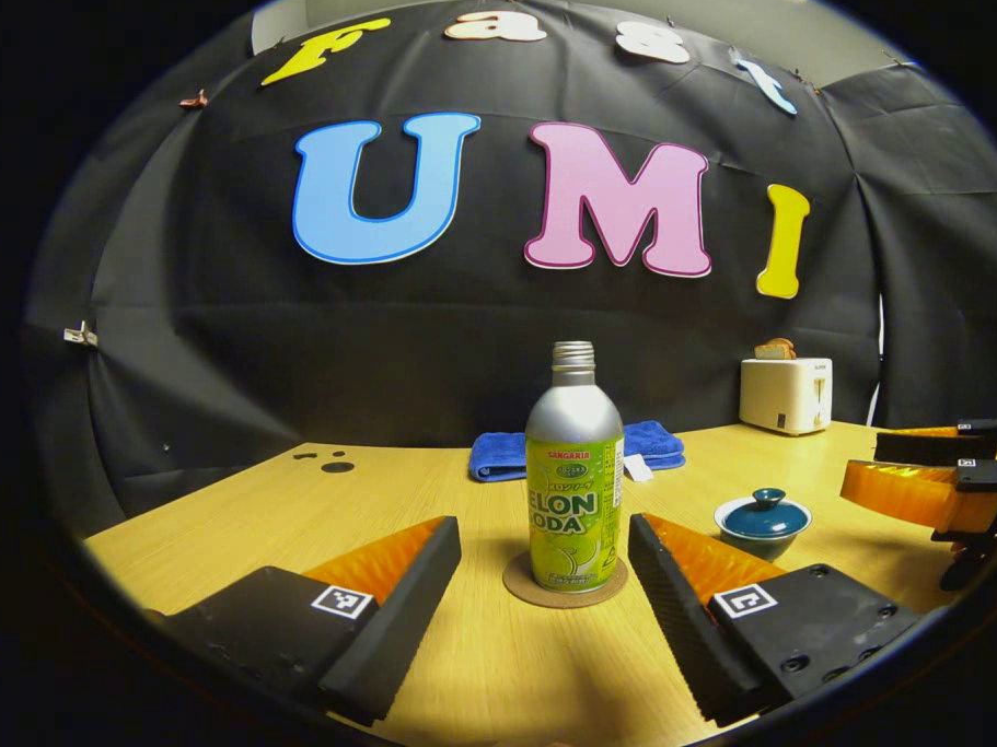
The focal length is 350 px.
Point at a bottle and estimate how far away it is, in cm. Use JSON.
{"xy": [571, 425], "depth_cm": 19.8}
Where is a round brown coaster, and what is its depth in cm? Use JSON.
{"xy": [518, 579], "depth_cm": 21.8}
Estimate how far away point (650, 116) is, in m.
0.56
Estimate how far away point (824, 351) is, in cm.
68.8
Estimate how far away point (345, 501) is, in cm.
33.5
